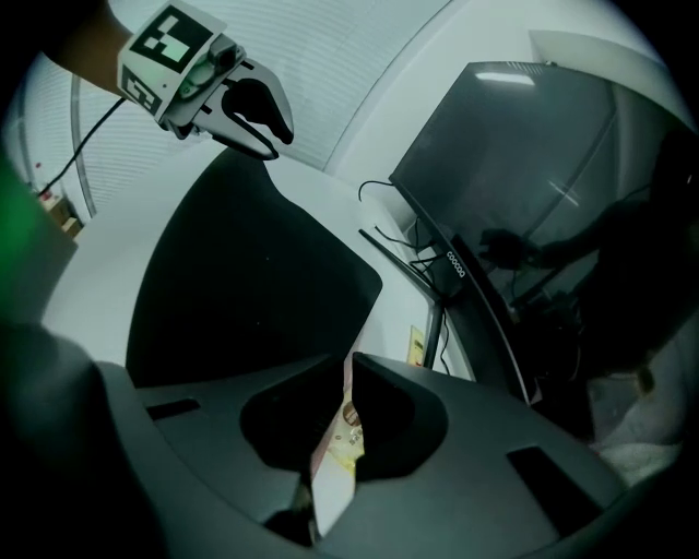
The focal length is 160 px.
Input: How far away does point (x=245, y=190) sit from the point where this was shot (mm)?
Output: Around 227 mm
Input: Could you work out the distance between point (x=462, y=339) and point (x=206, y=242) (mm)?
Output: Around 426 mm
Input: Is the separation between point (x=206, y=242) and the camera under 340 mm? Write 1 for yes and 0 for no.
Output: 1
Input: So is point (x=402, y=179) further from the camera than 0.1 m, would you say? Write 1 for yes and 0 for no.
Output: 1
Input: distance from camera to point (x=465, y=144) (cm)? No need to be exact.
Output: Around 20 cm
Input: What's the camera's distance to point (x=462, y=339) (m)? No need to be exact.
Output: Around 0.27 m
